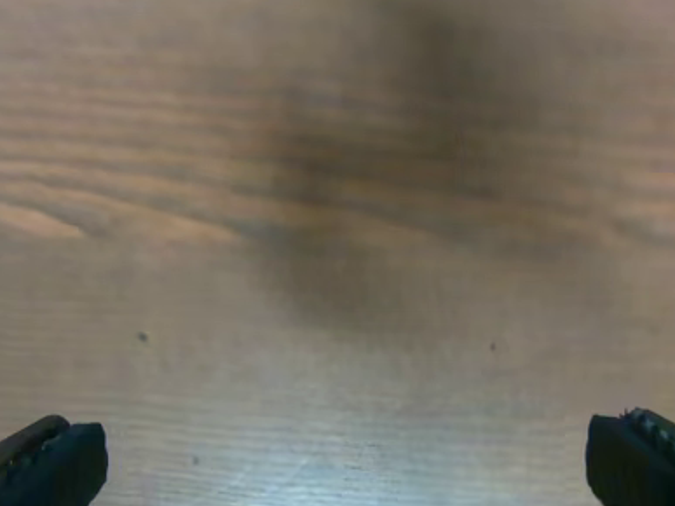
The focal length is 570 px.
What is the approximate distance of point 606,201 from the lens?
25.1cm

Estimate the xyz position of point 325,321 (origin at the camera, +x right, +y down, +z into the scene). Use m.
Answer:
(-0.005, 0.030, 0.249)

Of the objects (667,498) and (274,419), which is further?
(274,419)

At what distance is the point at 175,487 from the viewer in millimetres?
240

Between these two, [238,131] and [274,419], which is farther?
[238,131]

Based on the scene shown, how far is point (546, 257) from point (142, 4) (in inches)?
8.96

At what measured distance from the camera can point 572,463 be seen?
0.233 meters

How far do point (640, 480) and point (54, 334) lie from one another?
0.241 meters

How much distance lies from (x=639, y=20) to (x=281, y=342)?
0.225 metres

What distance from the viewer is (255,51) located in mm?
271

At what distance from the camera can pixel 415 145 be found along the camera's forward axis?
260 mm

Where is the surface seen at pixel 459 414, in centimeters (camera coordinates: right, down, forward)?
(5.2, 6.8, 23.9)

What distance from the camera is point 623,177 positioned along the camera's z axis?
0.253 m

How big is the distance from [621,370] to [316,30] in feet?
0.680

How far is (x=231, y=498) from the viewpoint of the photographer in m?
0.239

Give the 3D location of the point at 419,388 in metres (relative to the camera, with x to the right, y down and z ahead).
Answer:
(0.035, 0.058, 0.242)

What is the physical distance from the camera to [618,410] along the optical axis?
0.237m

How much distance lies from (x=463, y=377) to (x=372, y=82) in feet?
0.460

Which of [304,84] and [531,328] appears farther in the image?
[304,84]

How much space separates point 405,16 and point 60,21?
169 mm

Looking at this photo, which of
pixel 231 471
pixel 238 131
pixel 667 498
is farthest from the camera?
pixel 238 131

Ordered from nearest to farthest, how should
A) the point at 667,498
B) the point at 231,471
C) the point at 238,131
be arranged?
1. the point at 667,498
2. the point at 231,471
3. the point at 238,131

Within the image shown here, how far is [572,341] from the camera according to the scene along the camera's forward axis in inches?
9.53
